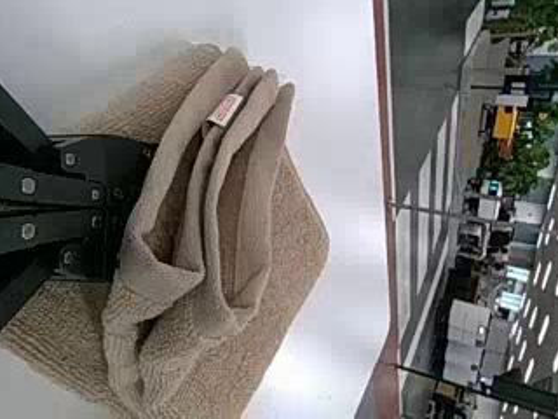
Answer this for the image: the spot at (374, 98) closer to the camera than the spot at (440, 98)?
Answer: Yes.
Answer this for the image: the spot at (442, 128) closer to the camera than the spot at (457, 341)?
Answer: Yes.
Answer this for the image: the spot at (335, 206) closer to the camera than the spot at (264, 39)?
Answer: No.
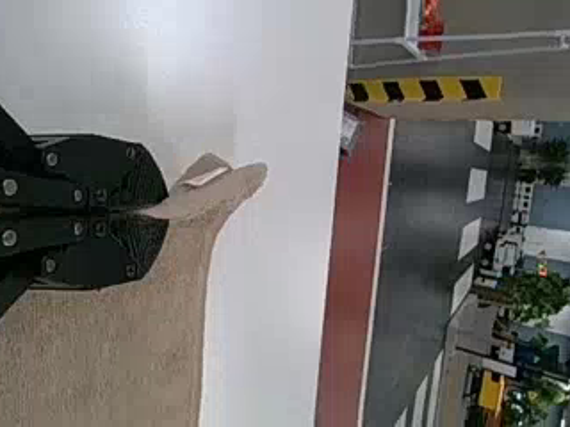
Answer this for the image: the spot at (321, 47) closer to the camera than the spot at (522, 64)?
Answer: Yes.
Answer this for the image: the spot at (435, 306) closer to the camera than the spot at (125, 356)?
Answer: No.
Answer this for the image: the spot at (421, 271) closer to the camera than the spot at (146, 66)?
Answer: No.
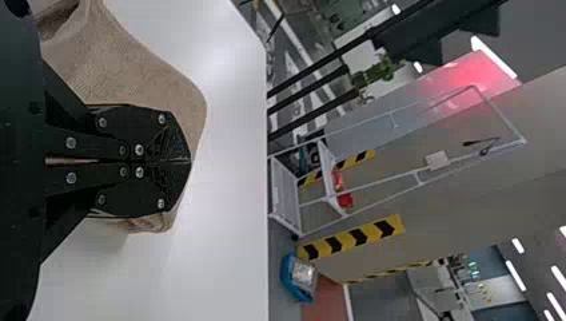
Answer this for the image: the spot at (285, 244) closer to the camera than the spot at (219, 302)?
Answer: No.
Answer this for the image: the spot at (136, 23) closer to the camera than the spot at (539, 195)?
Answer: Yes.
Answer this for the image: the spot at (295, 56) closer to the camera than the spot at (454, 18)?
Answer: No.
